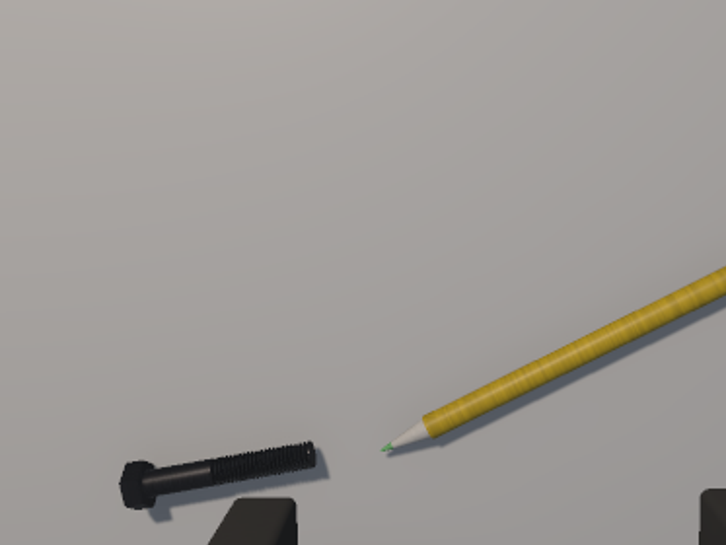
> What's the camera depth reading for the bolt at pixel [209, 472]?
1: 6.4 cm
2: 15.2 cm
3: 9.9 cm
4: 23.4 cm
4: 23.4 cm
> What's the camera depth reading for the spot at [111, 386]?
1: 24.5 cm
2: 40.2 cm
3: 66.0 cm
1: 24.5 cm
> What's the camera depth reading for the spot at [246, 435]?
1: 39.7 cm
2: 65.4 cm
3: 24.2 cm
3: 24.2 cm
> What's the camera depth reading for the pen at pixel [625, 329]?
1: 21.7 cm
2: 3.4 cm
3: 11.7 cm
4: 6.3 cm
1: 21.7 cm
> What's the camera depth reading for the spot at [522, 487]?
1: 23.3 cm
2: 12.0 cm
1: 23.3 cm
